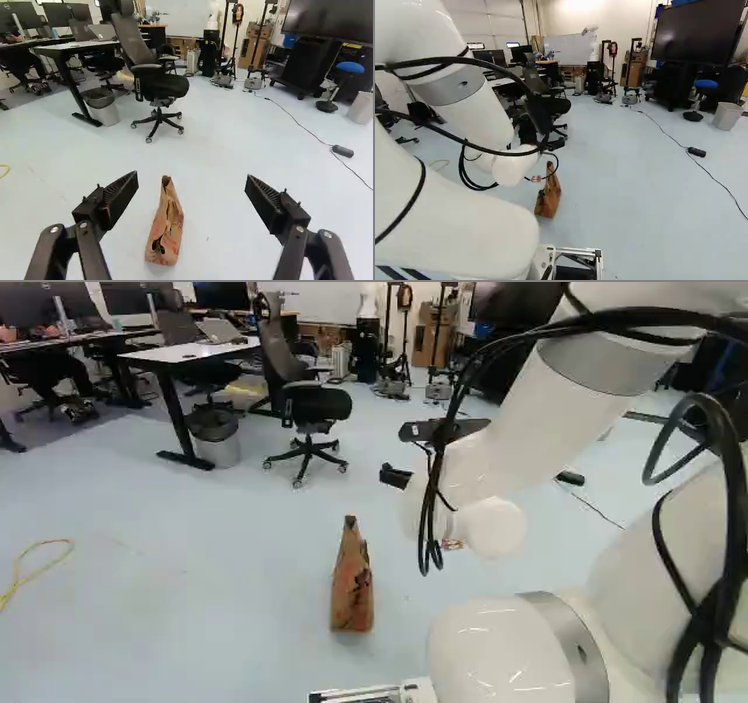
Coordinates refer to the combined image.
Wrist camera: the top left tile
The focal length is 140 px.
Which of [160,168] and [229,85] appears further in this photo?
[229,85]

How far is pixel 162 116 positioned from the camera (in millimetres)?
1739

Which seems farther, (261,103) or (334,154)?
(261,103)

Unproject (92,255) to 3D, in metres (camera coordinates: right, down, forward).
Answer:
(-0.061, 0.067, 0.083)

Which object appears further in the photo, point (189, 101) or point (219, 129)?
point (189, 101)

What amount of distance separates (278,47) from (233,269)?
544.4 centimetres

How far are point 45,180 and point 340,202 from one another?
2.43 meters

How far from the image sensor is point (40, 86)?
2723 millimetres

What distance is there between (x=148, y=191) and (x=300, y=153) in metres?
1.57

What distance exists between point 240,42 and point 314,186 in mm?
4619

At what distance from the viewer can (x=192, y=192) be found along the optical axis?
1120mm

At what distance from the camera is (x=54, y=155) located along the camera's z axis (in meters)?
1.39

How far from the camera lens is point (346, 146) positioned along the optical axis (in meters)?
1.55

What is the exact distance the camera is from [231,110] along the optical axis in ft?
7.28

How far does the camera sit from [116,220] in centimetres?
13.2

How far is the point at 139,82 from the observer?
116.8 centimetres

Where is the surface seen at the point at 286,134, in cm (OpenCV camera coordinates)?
(118.7, -14.0, 172.4)
